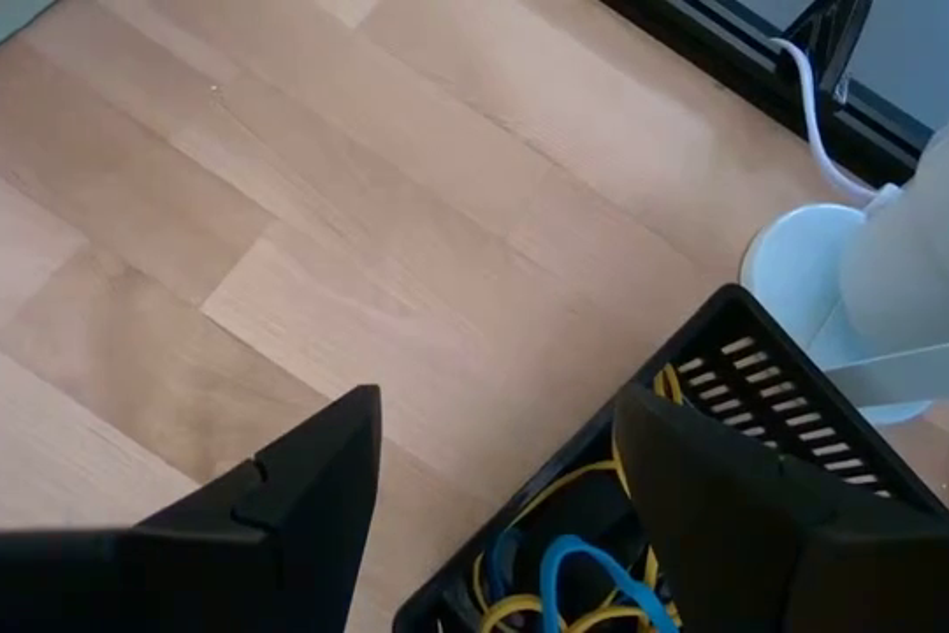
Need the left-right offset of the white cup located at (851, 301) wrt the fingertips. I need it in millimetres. right by 146 mm
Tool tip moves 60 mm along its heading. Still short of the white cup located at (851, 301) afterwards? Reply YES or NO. YES
